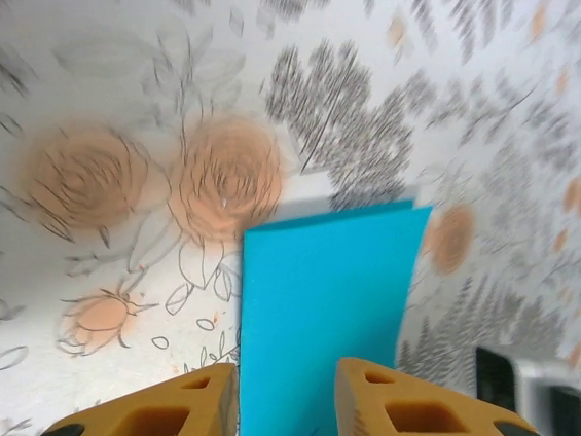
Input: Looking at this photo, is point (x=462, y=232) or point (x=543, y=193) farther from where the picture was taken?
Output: point (x=543, y=193)
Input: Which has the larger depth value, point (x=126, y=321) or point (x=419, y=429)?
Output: It's point (x=126, y=321).
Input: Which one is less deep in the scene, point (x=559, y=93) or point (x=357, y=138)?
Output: point (x=357, y=138)
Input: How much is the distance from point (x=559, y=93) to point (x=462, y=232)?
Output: About 0.130m.
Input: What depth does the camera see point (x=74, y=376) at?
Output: It's about 0.108m away.
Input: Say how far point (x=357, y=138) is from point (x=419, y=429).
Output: 0.111m or so.
